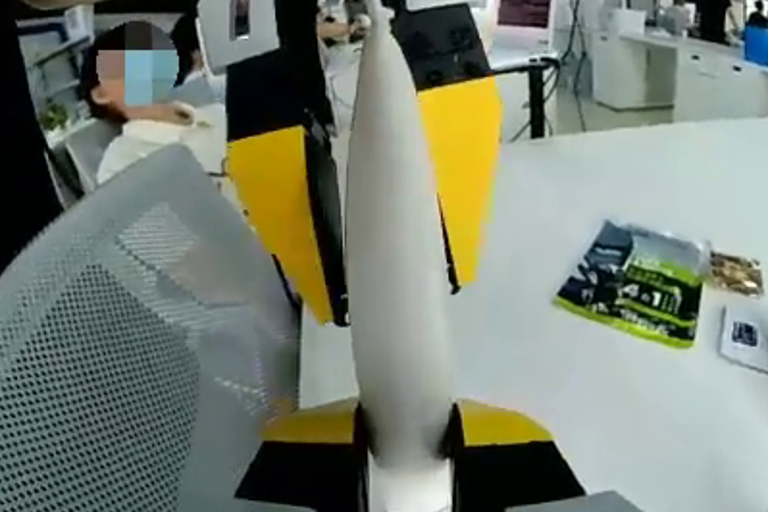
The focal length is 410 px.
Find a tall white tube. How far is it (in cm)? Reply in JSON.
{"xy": [393, 228], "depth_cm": 8.3}
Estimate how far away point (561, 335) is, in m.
0.271
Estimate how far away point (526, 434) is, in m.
0.084
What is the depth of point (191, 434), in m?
0.218
